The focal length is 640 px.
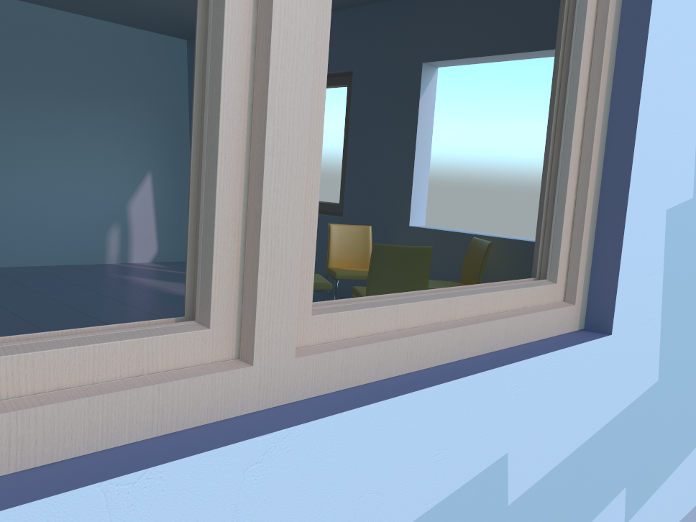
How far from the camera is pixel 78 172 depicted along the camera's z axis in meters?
6.41

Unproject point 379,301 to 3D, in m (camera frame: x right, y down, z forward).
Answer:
(0.05, 0.07, 1.04)

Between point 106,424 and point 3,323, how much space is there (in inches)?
150

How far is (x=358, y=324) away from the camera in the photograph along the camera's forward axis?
984mm

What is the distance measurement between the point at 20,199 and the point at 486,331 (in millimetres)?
5930

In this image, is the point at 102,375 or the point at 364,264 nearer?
the point at 102,375

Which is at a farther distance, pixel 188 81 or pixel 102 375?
pixel 188 81

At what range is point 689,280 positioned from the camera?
71.6 inches

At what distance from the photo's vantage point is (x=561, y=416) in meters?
1.33

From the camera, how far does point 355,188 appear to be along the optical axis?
5.47 m

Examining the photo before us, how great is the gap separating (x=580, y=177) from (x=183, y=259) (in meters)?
6.30

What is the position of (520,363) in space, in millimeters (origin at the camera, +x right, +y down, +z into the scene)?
(318, 189, 1176)

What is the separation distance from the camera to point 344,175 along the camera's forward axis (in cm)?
564

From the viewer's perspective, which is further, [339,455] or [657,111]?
[657,111]

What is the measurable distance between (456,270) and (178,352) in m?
4.12

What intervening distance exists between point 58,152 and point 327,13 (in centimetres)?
615

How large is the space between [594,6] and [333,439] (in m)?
1.11

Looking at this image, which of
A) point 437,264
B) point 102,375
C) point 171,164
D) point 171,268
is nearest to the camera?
point 102,375

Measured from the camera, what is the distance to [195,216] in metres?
0.81

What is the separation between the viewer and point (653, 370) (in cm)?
170

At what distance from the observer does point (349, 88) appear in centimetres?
555

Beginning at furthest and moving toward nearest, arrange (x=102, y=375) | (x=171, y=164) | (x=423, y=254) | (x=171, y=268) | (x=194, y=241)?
(x=171, y=164)
(x=171, y=268)
(x=423, y=254)
(x=194, y=241)
(x=102, y=375)

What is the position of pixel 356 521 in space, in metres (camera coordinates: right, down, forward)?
(0.01, 0.37, 0.90)
